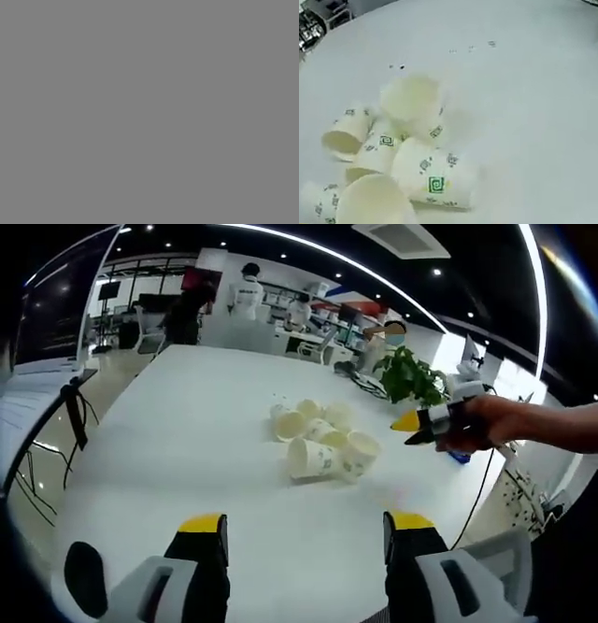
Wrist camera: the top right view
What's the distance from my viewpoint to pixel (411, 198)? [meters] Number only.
0.19
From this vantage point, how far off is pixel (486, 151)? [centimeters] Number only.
26
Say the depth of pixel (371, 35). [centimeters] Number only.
65
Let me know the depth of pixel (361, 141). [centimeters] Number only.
27
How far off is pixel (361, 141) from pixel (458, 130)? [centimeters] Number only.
14
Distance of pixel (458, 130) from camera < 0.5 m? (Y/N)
Y
